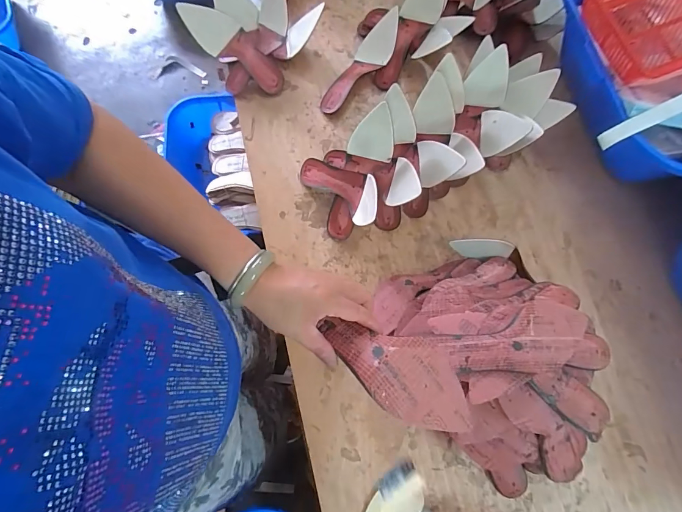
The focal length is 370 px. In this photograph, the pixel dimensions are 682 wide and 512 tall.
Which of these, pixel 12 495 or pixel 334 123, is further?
pixel 334 123

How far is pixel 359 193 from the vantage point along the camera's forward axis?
67.4cm

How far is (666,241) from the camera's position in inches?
27.59

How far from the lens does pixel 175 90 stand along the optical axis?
175.8cm

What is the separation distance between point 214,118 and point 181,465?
1.490 metres

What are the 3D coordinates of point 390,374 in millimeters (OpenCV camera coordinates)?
(48, 116, 359)

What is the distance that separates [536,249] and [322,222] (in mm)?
429

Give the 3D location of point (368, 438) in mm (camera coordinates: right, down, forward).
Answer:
(45, 303, 607)

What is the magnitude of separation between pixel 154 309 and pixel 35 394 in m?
0.084

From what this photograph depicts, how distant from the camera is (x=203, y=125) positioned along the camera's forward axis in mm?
1562

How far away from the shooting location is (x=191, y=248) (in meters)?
0.364

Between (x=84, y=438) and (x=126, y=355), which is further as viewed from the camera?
(x=126, y=355)

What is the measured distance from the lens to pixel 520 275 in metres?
0.647

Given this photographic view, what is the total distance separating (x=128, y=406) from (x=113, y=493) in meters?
0.046

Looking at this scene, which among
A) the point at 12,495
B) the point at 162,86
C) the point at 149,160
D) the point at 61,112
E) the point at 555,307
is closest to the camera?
the point at 12,495

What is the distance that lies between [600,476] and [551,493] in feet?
0.299

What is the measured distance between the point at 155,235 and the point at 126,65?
1.907 m

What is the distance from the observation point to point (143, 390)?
242 millimetres

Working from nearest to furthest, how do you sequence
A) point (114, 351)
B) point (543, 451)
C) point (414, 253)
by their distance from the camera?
point (114, 351) → point (543, 451) → point (414, 253)

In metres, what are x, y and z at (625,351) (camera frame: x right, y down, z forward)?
(0.521, 0.174, 0.671)

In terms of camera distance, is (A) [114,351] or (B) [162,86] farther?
(B) [162,86]

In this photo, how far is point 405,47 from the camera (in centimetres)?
85.2

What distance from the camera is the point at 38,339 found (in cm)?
17.3
